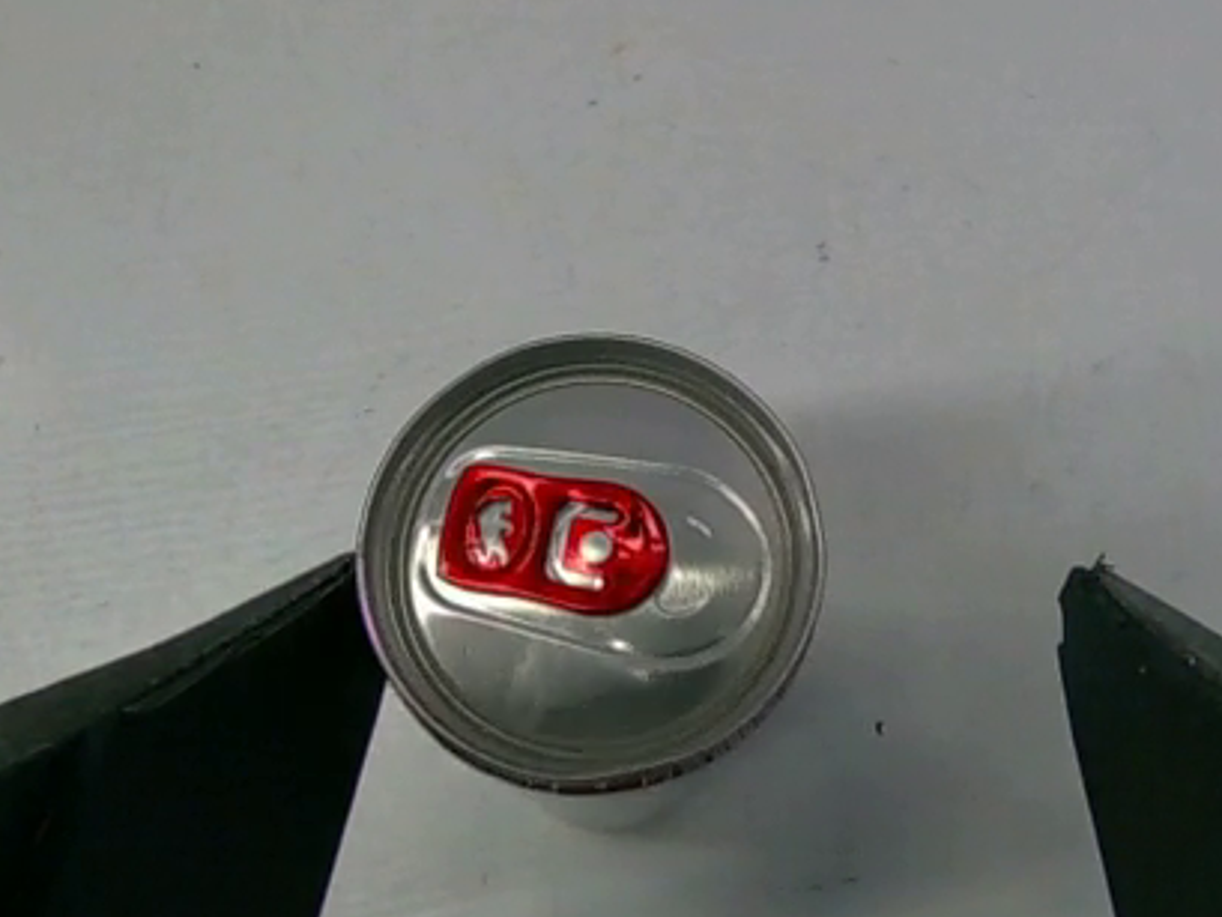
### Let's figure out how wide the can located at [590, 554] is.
Around 5.1 centimeters

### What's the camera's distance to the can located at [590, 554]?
Around 13.0 centimeters

